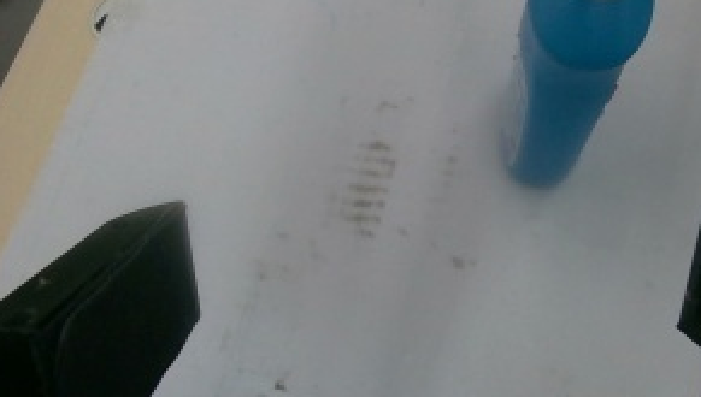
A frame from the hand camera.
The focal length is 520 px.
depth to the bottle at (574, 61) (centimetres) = 21.9
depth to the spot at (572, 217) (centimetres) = 34.7
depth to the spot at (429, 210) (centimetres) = 36.6
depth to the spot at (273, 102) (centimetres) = 41.5
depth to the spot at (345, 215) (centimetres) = 37.6
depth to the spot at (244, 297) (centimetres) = 37.2
